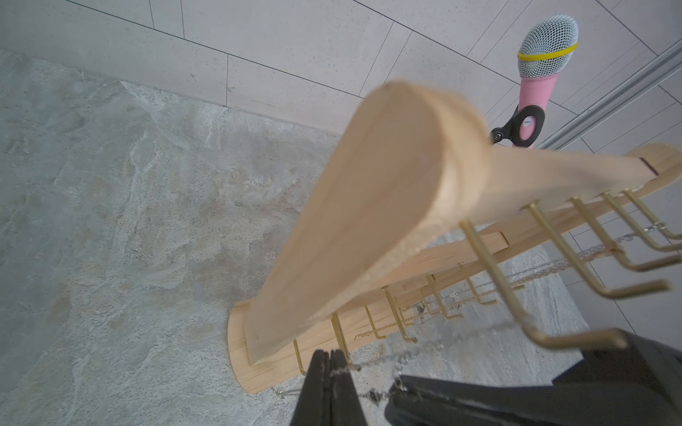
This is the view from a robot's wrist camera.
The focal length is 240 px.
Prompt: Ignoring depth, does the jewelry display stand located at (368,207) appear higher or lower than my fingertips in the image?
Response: higher

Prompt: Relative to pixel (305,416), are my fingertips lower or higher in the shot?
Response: higher

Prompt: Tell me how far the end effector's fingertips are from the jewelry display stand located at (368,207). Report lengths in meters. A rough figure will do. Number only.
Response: 0.07

